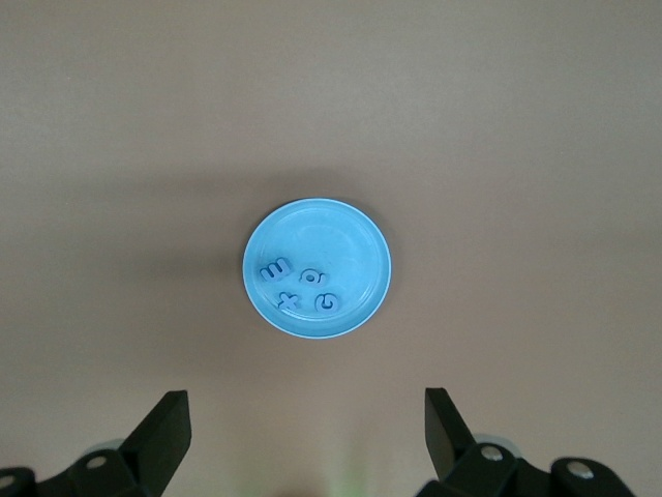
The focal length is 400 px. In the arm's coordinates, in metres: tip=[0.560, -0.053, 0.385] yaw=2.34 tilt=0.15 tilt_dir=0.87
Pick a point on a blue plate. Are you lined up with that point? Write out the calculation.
Blue plate: at (322, 233)
Spot straight below the gripper: (317, 218)
Error right in the image ≈ 0.006 m
Error up in the image ≈ -0.021 m
Image right, in the arm's axes = (cos(yaw), sin(yaw)) = (cos(2.34), sin(2.34)) = (-0.696, 0.718)
Image up, in the arm's axes = (-sin(yaw), cos(yaw)) = (-0.718, -0.696)
Move = error right · image right + error up · image up = 0.006 · (-0.696, 0.718) + (-0.021) · (-0.718, -0.696) = (0.011, 0.019) m
Target = tip + move = (0.560, -0.053) + (0.011, 0.019) = (0.571, -0.034) m
Length of the move = √(0.011² + 0.019²) = 0.022 m
Lined up (within 0.02 m)? 0.022 ≥ 0.02, so no
